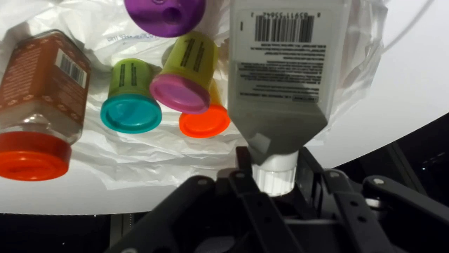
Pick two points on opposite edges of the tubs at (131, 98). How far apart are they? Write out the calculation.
Physical size ≈ 6.8 cm
Endpoints: (131, 58), (131, 133)
Size in the image = 133 - 58 = 75 px
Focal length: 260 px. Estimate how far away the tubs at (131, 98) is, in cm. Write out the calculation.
Distance = focal length × physical size / size in the image = 260 × 6.8 / 75 = 23.6 cm
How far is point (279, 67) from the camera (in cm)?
12.7
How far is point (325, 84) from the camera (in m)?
0.126
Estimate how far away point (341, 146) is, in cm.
51.8
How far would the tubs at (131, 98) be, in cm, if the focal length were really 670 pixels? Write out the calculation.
Distance = focal length × physical size / size in the image = 670 × 6.8 / 75 = 60.7 cm
